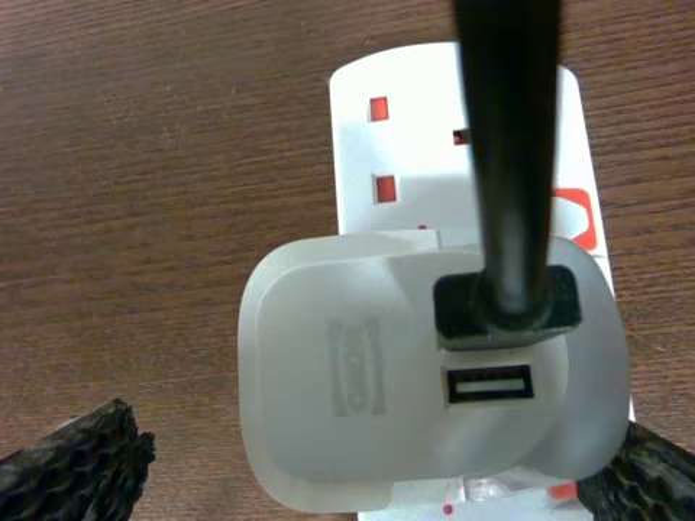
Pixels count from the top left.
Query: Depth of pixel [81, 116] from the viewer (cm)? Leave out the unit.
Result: 18.2
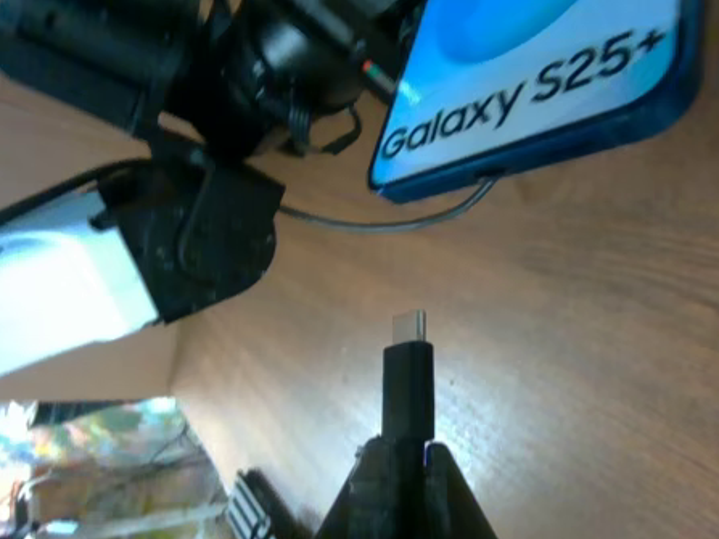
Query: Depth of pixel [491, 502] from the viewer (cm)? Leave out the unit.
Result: 33.5
